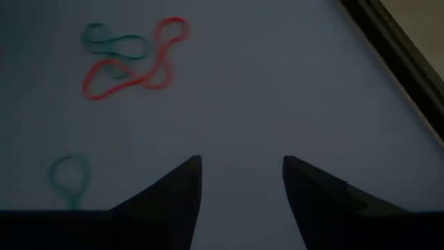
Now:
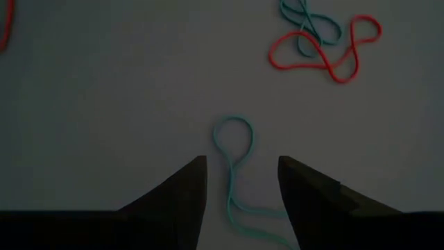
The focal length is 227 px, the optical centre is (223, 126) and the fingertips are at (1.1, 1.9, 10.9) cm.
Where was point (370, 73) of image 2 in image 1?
[186, 68]
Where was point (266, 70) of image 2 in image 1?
[85, 104]
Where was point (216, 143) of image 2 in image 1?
[56, 182]
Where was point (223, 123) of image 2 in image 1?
[58, 164]
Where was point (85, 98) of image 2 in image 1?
out of view
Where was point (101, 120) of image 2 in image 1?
out of view
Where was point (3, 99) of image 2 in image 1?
out of view
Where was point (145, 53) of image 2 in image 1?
out of view
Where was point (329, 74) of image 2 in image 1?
[144, 85]
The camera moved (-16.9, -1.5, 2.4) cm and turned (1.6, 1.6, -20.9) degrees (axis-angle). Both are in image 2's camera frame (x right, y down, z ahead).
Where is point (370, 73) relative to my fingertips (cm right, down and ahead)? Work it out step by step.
Same point in image 1: (186, 68)
Lens distortion: small
Corrected for the turn = (186, 68) rotated by (-1.6, -1.6, 20.9) degrees = (202, 64)
Disparity in x = 202 − 370 = -168 px
Pixels from centre = 202 − 223 = -21 px
Depth = (focal length × move right − pixels from centre × move ahead) ÷ disparity = (227 × (-16.9) − (-21) × 2.4) ÷ (-168) = (-3836.3 − (-50.4)) ÷ (-168) = -3785.9 ÷ (-168) = 22.5 cm
Right of the camera ≈ 14.8 cm
Down from the camera ≈ -5.3 cm
Offset = (right, down, depth) − fingertips = (14.8, -5.3, 22.5) − (1.1, 1.9, 10.9) = (13.7, -7.2, 11.6) cm
Between the fingers? no
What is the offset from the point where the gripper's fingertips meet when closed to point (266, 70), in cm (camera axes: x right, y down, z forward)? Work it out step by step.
Same point in image 1: (85, 104)
Lens distortion: small
Corrected for the turn = (85, 104) rotated by (-1.6, -1.6, 20.9) degrees = (93, 61)
Disparity in x = 93 − 266 = -173 px
Pixels from centre = 93 − 223 = -130 px
Depth = (focal length × move right − pixels from centre × move ahead) ÷ disparity = (227 × (-16.9) − (-130) × 2.4) ÷ (-173) = (-3836.3 − (-312)) ÷ (-173) = -3524.3 ÷ (-173) = 20.4 cm
Right of the camera = (x − centre x) × depth ÷ focal length = (266 − 223) × 20.4 ÷ 227 = 3.9 cm
Down from the camera = (y − centre y) × depth ÷ focal length = (70 − 126) × 20.4 ÷ 227 = -5.0 cm
Offset = (right, down, depth) − fingertips = (3.9, -5.0, 20.4) − (1.1, 1.9, 10.9) = (2.8, -6.9, 9.5) cm
Between the fingers? no
